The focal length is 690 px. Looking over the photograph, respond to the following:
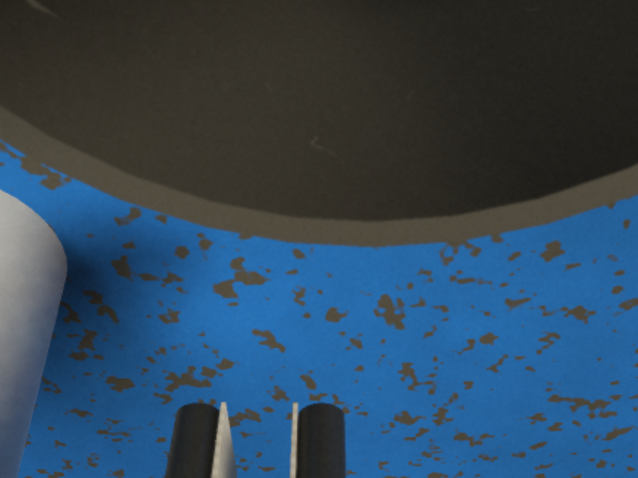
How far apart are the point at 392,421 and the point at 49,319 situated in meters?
0.124

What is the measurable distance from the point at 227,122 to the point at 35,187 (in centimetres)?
12.9

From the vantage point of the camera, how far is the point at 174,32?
73 millimetres

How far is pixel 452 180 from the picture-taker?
61 millimetres

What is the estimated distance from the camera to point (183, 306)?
0.679 ft

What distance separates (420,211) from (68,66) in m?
0.033

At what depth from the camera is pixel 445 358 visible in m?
0.219

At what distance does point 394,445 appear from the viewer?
25.5 cm

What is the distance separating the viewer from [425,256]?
0.189 meters

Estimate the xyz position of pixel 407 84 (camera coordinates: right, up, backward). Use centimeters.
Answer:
(0.9, 1.7, -7.4)

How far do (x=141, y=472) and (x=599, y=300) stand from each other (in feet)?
0.611

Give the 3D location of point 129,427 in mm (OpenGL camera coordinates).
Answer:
(-69, -69, -254)

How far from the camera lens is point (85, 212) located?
0.183 meters

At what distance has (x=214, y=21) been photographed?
3.09 inches

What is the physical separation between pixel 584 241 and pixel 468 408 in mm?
81

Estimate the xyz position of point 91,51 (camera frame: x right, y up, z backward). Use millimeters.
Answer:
(-21, 17, -63)

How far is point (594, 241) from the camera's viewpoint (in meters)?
0.182
